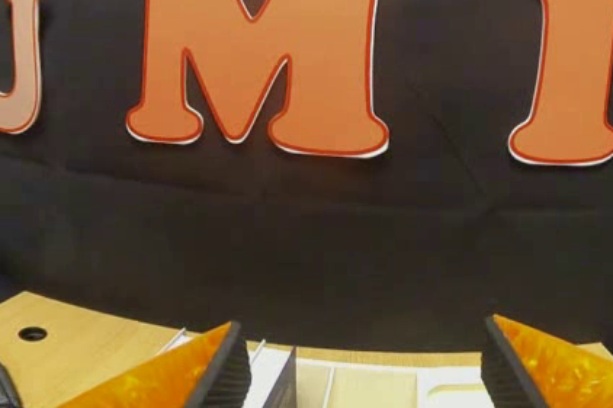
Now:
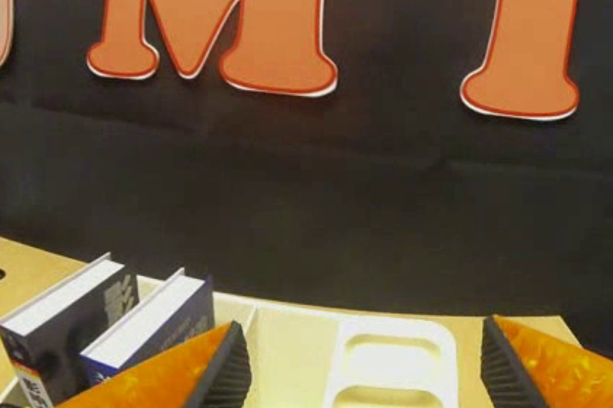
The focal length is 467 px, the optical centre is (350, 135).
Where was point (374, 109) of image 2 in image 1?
[424, 165]
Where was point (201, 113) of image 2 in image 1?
[249, 176]
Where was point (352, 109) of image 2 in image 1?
[402, 166]
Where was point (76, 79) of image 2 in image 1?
[114, 142]
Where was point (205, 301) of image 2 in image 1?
[293, 372]
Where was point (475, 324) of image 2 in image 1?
hidden
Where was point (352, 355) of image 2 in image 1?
[431, 403]
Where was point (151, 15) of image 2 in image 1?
[193, 78]
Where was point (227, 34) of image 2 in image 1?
[274, 97]
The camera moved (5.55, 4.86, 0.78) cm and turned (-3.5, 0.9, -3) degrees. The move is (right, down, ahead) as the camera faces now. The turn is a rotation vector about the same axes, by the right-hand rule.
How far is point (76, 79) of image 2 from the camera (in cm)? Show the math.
Match in image 1: (114, 142)
Lens distortion: too large to triangulate
Depth ≈ 61.6 cm
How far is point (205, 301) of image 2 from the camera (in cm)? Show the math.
Match in image 1: (293, 372)
Lens distortion: too large to triangulate
Depth ≈ 35.8 cm
